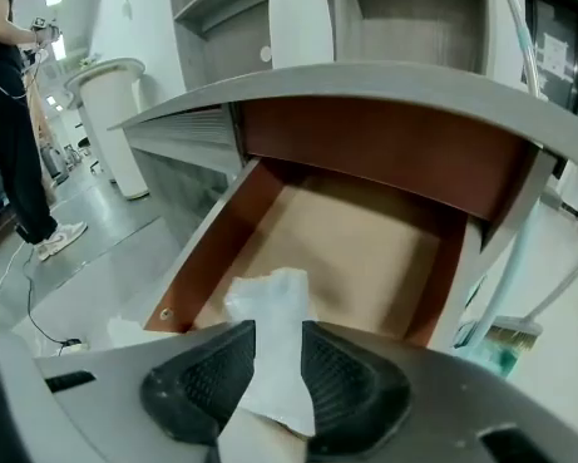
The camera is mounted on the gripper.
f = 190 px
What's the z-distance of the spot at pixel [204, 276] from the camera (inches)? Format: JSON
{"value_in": 6.9}

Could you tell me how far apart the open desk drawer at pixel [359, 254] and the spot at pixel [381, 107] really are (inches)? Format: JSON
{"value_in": 4.8}

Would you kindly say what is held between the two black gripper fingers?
A crumpled, white, tissue-like item is between the two black gripper fingers.

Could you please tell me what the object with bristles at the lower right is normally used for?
It looks like a brush, which is normally used for sweeping up dust and dirt.

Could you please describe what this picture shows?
A gripper with black fingers faces a grey piece of furniture in an indoor room, while a person in dark trousers and light shoes stands at the left.

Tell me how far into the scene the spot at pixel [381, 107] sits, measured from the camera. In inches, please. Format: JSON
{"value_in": 3.4}

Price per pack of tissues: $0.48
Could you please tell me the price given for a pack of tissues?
The price given is $0.48 per pack.

